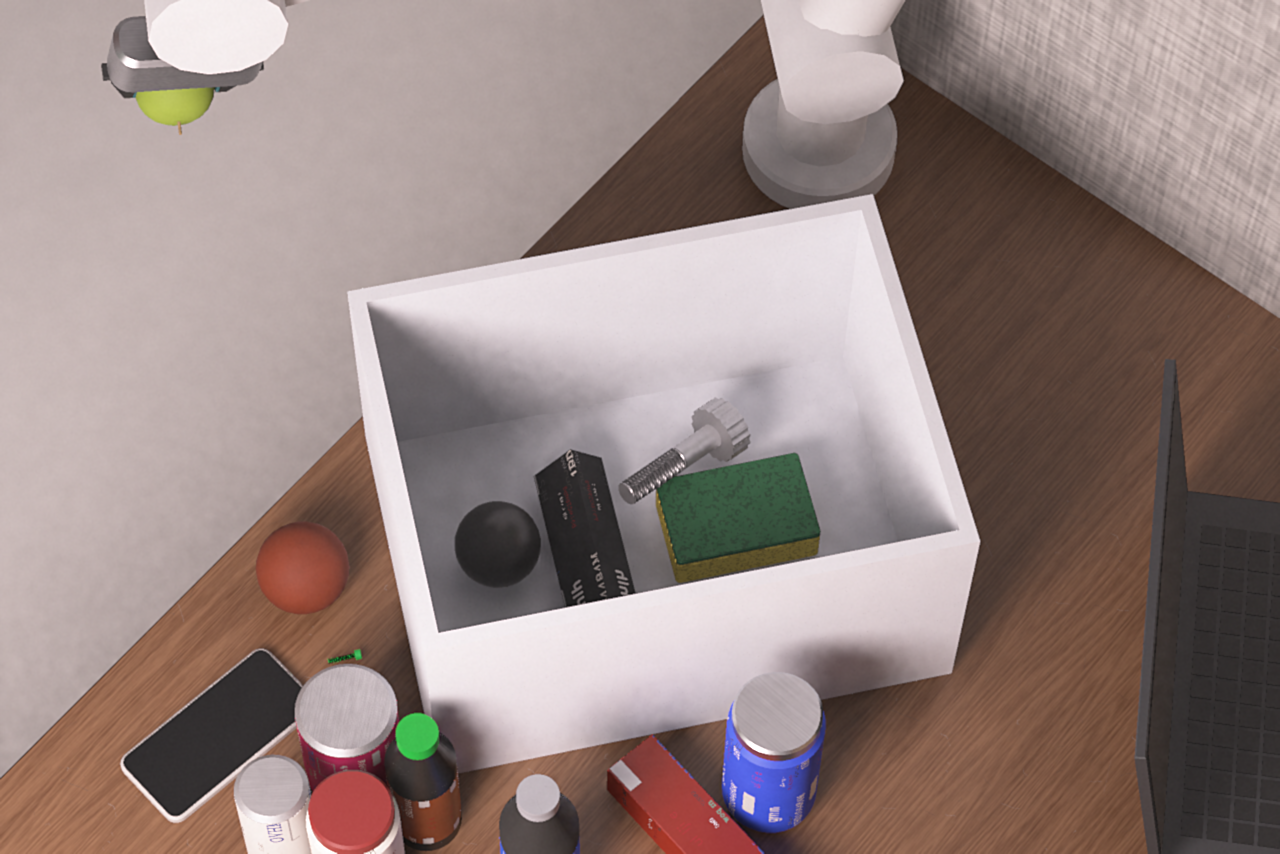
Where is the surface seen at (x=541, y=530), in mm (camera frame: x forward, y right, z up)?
(2612, -77, -81)

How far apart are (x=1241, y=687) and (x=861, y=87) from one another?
55.0 cm

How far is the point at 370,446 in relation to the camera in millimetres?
2594

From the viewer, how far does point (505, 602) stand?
8.467ft

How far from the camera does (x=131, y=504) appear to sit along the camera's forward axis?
3334 mm

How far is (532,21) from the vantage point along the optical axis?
11.904ft

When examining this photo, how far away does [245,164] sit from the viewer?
11.593 feet

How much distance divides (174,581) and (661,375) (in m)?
0.821

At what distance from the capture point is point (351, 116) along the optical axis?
3565mm

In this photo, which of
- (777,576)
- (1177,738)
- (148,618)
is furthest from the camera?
(148,618)

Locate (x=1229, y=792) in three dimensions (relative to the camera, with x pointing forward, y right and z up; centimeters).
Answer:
(249.9, 44.1, -27.3)

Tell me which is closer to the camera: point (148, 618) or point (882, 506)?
point (882, 506)

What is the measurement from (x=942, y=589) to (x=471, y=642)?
352mm

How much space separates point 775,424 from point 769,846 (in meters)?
0.359

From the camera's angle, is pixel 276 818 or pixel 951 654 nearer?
pixel 276 818

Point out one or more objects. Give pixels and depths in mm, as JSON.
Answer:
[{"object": "ball", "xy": [497, 544], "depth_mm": 2535}, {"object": "phone", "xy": [215, 736], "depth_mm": 2518}]

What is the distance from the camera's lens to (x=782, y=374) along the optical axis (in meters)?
2.683

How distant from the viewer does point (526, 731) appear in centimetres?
247.5
